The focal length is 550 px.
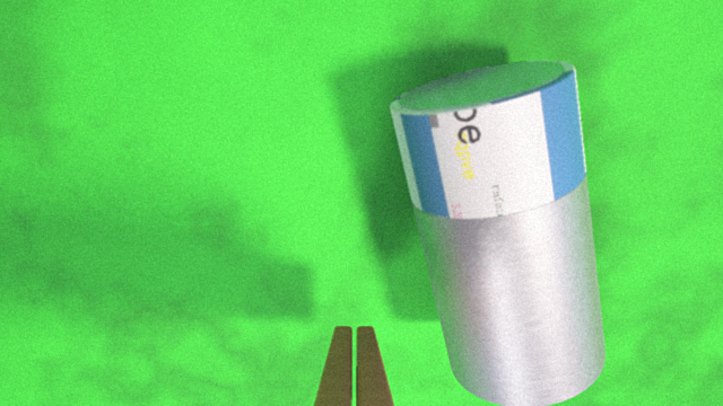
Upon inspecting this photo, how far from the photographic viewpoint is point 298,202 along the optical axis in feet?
0.415

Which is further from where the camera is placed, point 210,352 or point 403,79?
point 210,352

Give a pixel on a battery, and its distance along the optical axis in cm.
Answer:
(506, 228), 9.3 cm

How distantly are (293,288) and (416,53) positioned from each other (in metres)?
0.063

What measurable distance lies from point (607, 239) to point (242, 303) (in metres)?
0.089

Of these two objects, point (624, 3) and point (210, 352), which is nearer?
point (624, 3)

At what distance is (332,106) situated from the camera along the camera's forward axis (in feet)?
0.388

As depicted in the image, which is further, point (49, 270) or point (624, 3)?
point (49, 270)

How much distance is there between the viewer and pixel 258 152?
0.401ft

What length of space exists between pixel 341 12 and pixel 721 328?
0.395 ft

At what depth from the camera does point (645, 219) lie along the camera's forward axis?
12.7cm

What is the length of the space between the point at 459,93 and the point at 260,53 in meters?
0.044

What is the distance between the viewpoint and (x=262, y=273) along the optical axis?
0.133 meters

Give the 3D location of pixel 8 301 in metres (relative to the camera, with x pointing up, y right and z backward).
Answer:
(-0.025, -0.088, -0.137)

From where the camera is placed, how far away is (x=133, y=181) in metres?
0.125

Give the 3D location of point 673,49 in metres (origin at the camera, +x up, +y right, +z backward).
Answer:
(0.032, 0.064, -0.113)

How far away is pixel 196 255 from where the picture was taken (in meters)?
0.132

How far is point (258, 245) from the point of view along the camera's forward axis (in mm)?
131
